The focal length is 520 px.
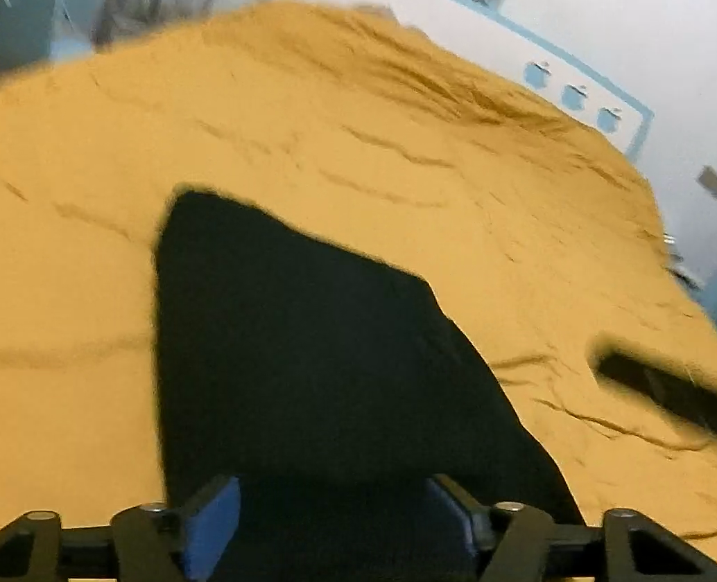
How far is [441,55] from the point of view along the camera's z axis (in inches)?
56.87

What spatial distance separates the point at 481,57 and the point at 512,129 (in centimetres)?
62.3

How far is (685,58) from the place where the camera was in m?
1.697

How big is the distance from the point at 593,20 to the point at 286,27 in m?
1.279

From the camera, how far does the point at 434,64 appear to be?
4.662 ft

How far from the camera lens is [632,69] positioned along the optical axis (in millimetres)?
1763

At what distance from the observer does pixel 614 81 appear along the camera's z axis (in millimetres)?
1796

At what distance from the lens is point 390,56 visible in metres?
1.365

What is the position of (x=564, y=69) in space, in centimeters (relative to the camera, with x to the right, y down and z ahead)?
(79.8, -88.7, 177.4)

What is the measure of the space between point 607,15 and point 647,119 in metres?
0.460

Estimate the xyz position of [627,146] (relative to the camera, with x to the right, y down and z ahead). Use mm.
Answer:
(1107, -633, 1879)

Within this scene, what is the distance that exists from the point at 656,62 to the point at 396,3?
3.532 ft

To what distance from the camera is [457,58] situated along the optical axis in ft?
4.837

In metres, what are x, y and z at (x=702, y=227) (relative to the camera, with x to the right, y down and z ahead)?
(1.623, -0.361, 2.038)

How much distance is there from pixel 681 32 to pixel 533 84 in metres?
0.752

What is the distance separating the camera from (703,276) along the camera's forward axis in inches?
84.71

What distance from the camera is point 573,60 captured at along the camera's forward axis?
175.4 cm
